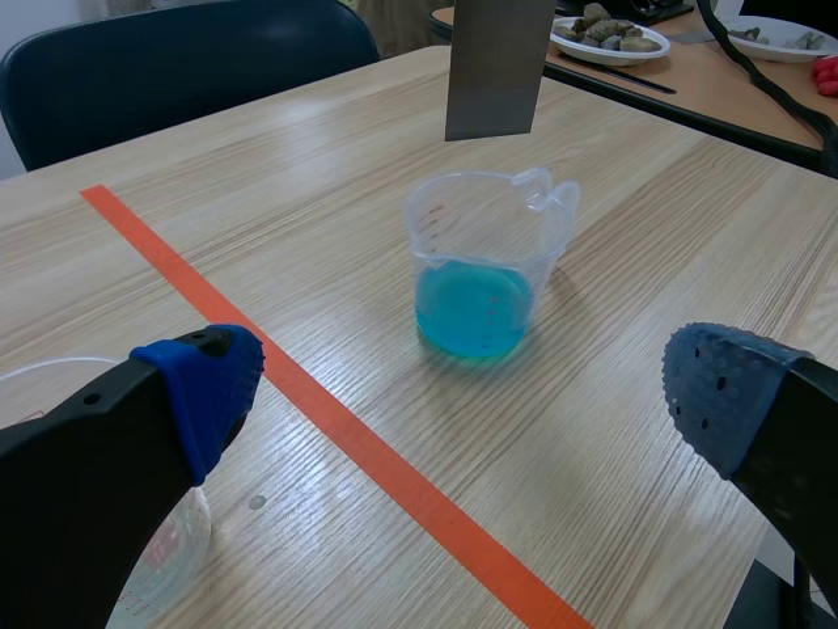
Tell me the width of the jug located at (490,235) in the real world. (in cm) 7.8 cm.
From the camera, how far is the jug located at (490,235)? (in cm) 34.5 cm.
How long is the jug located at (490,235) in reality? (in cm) 11.3 cm.
